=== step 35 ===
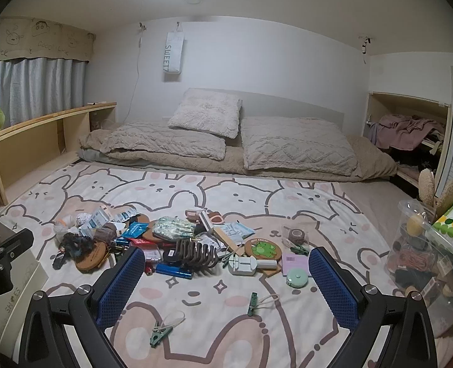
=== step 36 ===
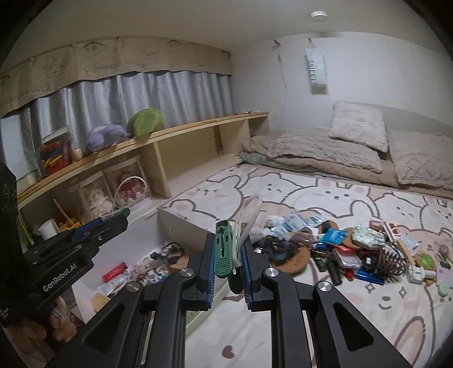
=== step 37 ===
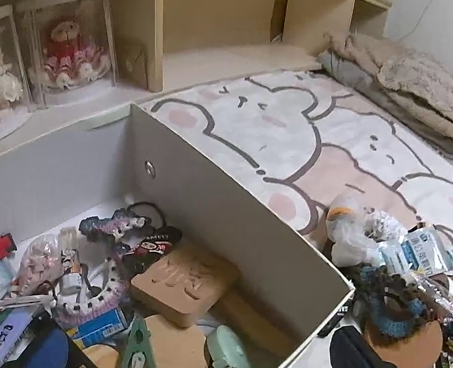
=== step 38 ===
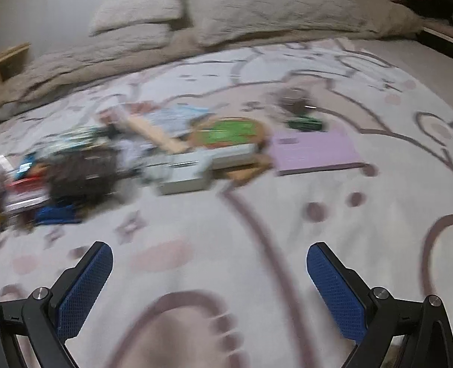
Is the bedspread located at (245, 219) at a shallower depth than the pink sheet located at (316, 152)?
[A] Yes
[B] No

A

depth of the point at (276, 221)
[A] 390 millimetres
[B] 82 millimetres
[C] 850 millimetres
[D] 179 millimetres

D

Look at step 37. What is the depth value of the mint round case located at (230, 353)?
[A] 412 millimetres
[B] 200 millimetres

B

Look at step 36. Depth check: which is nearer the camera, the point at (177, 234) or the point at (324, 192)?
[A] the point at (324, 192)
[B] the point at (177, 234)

B

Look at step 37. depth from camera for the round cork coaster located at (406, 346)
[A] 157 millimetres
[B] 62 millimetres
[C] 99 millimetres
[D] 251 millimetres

D

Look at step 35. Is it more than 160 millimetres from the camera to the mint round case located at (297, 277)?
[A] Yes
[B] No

A

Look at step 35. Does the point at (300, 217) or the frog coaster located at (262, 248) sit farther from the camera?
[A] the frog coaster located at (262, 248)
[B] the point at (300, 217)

B

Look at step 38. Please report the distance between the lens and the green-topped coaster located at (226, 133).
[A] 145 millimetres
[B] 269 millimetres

B

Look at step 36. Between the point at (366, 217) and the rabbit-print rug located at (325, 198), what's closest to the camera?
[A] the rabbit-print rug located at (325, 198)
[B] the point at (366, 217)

B

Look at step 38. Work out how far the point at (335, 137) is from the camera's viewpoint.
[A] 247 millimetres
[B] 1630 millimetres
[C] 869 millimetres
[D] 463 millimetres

A

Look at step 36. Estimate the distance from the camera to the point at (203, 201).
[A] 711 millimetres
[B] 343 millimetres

A

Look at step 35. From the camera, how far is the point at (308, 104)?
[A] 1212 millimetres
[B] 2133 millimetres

A

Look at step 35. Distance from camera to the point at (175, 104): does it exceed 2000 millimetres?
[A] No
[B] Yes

A

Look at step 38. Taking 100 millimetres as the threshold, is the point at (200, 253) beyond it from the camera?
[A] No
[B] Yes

B

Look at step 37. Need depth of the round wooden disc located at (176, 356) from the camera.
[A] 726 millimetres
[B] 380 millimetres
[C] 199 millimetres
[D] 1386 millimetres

C

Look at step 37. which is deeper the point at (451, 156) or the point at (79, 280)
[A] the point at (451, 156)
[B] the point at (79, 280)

A

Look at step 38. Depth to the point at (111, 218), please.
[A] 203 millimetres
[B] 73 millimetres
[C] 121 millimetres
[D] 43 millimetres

A

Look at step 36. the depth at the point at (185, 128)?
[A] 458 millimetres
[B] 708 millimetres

B

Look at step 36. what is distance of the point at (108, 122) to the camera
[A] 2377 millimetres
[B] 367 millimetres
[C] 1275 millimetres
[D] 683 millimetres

D

